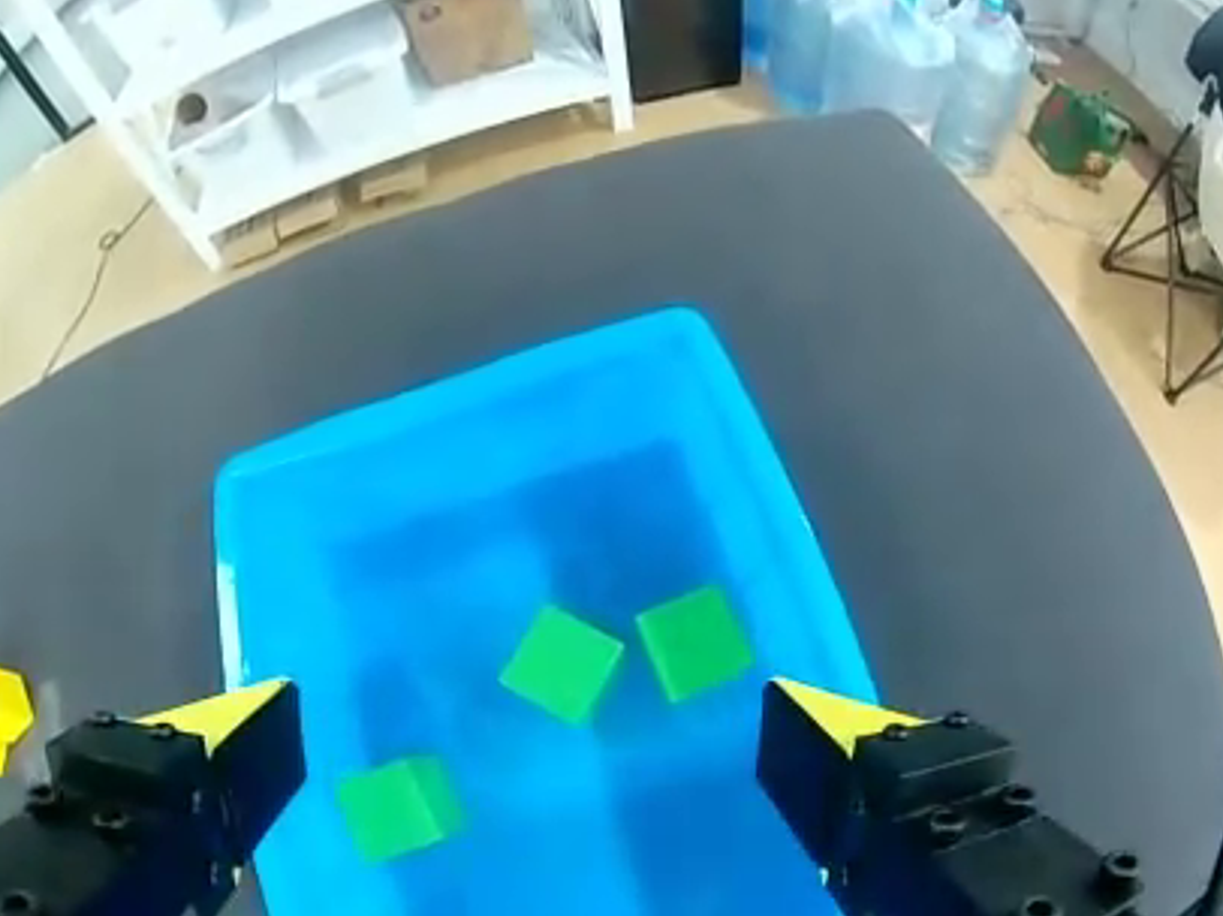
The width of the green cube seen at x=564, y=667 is three centimetres.
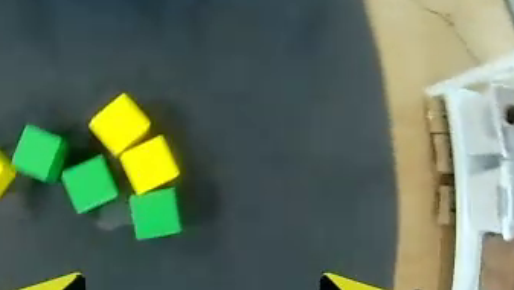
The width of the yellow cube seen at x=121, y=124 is three centimetres.
